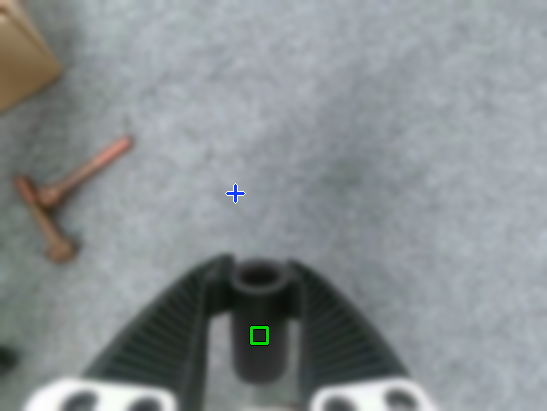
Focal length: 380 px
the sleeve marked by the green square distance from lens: 13 cm.
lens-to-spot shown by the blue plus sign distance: 29 cm.
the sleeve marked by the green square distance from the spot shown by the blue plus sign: 17 cm.
